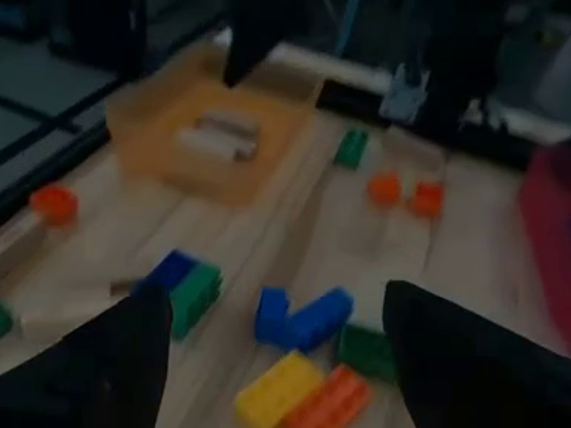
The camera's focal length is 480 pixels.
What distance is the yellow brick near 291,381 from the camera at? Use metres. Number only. 0.355
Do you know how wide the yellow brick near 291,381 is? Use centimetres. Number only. 3.0
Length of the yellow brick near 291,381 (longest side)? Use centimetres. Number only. 6.7
